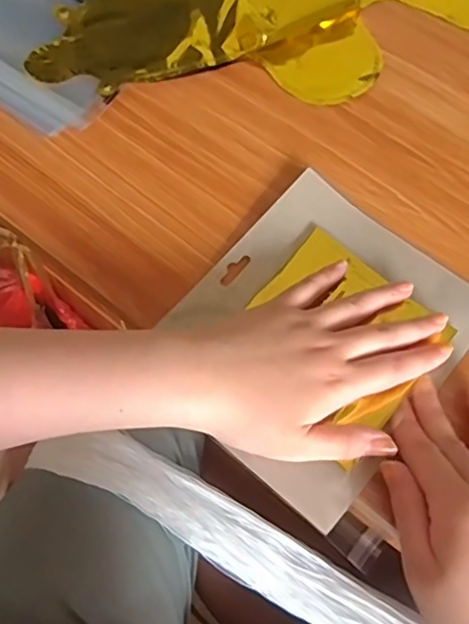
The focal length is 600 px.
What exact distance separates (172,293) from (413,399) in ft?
0.56

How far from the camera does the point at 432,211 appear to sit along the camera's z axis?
44.4cm

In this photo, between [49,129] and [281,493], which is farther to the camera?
[49,129]

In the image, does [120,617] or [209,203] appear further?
[120,617]

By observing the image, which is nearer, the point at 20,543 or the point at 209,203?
the point at 209,203

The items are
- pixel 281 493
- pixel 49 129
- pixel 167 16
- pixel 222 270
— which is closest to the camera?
pixel 281 493

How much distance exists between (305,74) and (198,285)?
20.5 cm

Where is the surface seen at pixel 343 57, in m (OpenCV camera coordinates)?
(0.086, -0.203, 0.489)

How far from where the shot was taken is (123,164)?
45.1cm

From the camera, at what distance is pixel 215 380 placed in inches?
13.20

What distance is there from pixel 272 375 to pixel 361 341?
0.211ft

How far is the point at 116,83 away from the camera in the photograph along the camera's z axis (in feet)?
1.53

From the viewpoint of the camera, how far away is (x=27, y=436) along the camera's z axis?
325 millimetres

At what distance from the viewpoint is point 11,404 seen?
318 mm

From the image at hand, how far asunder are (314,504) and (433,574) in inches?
2.95

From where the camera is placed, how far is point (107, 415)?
32.5 cm

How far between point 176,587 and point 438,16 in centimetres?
55.6

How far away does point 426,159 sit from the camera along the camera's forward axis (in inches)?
18.06

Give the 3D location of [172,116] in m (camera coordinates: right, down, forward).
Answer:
(-0.049, -0.152, 0.467)

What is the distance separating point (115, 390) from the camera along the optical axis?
324mm

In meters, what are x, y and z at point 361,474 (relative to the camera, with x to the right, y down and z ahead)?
(0.076, 0.097, 0.361)

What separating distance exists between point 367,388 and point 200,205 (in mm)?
179

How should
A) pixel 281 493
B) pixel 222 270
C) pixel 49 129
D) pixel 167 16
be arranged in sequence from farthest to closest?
pixel 167 16
pixel 49 129
pixel 222 270
pixel 281 493
